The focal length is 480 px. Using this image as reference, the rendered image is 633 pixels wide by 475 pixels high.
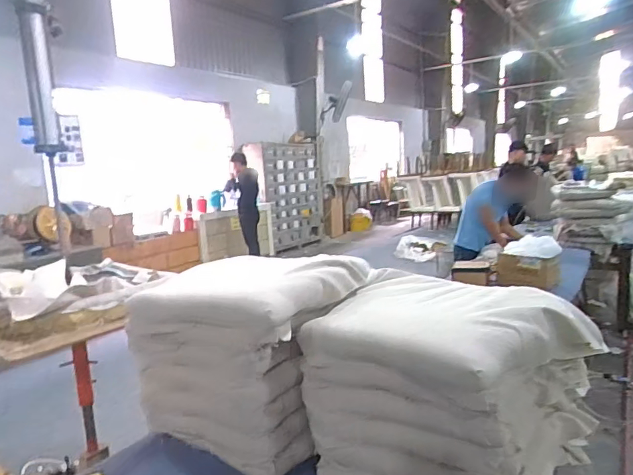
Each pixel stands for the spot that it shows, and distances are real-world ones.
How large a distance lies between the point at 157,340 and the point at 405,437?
64.8 cm

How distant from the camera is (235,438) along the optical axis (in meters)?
1.162

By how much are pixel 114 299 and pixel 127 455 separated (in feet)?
1.791

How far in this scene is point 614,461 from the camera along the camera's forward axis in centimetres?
232.0

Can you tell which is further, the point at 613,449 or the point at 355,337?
the point at 613,449

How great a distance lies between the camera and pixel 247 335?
41.01 inches

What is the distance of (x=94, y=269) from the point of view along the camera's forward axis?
80.88 inches

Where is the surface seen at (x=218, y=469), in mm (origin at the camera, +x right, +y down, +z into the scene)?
(-246, 585, 1212)

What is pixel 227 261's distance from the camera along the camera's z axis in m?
1.469

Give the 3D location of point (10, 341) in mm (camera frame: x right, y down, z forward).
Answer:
(-928, 317, 1454)

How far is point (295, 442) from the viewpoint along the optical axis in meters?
1.134

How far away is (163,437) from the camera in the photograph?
1331 millimetres

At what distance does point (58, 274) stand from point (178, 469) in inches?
32.08

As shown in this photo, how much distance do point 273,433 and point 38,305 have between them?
0.863 m

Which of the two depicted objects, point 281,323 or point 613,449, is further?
point 613,449

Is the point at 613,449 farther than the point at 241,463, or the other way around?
the point at 613,449

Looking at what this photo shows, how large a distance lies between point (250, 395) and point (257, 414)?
0.146ft

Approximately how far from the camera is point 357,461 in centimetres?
106.3

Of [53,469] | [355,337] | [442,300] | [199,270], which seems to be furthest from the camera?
[53,469]

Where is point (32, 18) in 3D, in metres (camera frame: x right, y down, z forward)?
(-0.950, -0.732, 1.601)

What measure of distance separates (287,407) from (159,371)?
38.8 centimetres

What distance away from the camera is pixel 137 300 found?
1.169 m

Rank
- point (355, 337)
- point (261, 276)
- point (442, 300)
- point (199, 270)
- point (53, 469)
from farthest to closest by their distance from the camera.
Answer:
1. point (53, 469)
2. point (199, 270)
3. point (261, 276)
4. point (442, 300)
5. point (355, 337)
